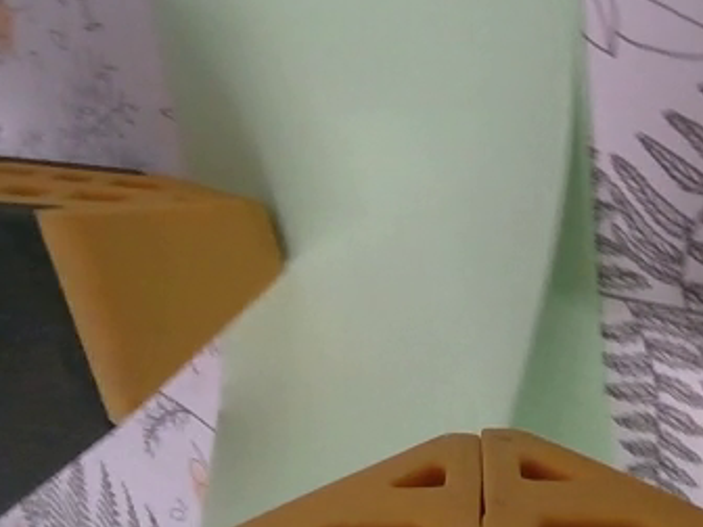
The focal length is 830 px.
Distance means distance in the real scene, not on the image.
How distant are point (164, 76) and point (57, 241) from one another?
55 mm

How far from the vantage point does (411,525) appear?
0.244 ft

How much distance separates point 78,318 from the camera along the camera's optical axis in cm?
13.2

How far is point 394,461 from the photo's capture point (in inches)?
3.40

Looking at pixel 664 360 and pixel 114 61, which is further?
pixel 114 61

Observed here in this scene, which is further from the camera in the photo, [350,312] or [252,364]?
[252,364]

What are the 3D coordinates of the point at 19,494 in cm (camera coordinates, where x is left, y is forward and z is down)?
(5.0, 14.0, 3.5)

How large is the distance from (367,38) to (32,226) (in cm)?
5.6

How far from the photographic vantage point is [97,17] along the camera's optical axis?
0.184 m

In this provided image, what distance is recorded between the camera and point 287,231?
157 millimetres

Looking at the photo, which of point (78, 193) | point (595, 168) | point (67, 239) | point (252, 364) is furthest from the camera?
point (252, 364)

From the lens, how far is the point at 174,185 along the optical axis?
0.169 m

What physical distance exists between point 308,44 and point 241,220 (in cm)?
3.4

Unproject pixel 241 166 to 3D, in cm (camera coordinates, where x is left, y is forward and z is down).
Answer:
(2.1, 16.2, -1.9)

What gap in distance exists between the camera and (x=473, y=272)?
124mm

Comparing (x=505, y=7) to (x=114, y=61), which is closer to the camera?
(x=505, y=7)

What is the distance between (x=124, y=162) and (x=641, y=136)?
0.133 m

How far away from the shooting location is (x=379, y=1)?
12.0 centimetres

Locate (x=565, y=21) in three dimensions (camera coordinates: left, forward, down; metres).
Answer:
(-0.026, 0.097, -0.030)

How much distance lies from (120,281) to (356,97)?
4.6cm

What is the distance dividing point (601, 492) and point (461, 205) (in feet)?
0.180

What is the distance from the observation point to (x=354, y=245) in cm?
14.4

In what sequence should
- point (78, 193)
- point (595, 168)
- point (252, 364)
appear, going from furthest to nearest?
point (252, 364) → point (78, 193) → point (595, 168)
